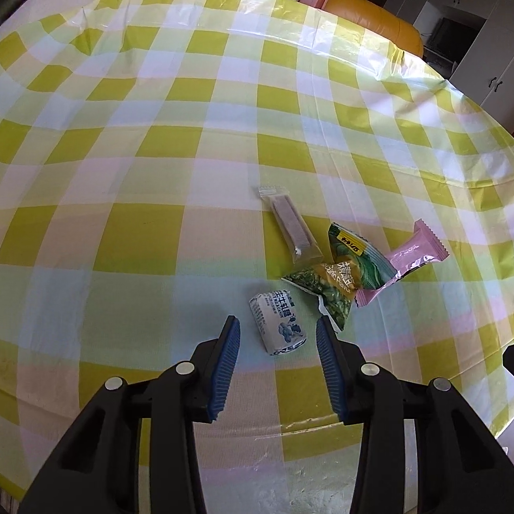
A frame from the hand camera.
| the white-and-blue candy actual length (cm) | 3 |
| width of the white-and-blue candy in scene (cm) | 2 |
| distance between the checked tablecloth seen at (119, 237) and the green packet seen at (327, 293) (cm) | 14 |
| the checked tablecloth depth (cm) | 14 |
